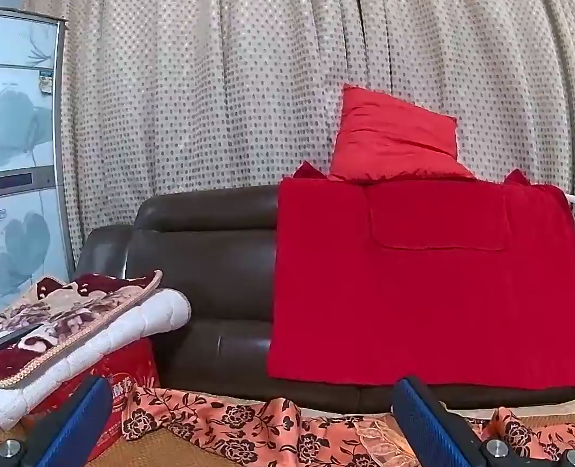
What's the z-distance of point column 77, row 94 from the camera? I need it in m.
1.109

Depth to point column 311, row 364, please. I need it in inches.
28.3

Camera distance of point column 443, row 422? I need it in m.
0.080

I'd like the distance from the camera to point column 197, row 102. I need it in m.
1.093

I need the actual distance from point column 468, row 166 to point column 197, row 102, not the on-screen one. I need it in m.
0.993

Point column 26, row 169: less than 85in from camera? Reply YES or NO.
YES

